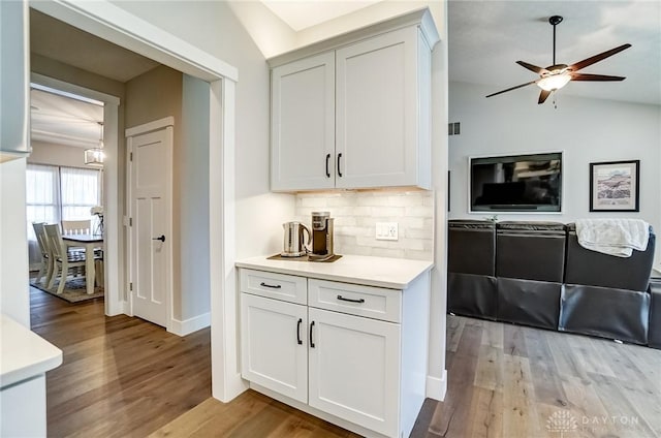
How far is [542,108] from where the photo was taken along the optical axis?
5.27m

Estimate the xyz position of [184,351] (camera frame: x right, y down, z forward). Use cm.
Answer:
(-125, 113, 266)

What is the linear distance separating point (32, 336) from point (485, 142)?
20.9 ft

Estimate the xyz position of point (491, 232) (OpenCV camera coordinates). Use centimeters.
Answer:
(176, 15, 341)

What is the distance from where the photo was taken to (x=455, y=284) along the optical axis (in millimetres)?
3650

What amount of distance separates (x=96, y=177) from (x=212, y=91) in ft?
23.9

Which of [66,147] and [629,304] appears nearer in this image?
[629,304]

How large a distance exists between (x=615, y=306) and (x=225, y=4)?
4.01 meters

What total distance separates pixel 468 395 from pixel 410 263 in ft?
3.27

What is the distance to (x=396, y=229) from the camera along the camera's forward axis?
2.12 metres

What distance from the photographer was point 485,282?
346cm

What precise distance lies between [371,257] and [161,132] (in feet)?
8.13

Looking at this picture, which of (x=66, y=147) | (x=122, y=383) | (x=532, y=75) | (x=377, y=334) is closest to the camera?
(x=377, y=334)

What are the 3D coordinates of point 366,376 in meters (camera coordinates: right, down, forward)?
(0.18, 0.79, 1.56)

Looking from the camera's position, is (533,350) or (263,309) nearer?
(263,309)

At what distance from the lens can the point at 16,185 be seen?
107cm

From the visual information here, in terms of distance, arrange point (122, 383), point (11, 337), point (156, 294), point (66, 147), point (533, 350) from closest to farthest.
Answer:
point (11, 337)
point (122, 383)
point (533, 350)
point (156, 294)
point (66, 147)

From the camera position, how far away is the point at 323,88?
207 centimetres

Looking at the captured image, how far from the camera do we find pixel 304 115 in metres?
2.15

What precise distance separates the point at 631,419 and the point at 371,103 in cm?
239

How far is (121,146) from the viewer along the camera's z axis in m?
3.49

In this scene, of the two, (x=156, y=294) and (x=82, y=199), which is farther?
(x=82, y=199)

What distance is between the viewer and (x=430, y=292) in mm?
2031
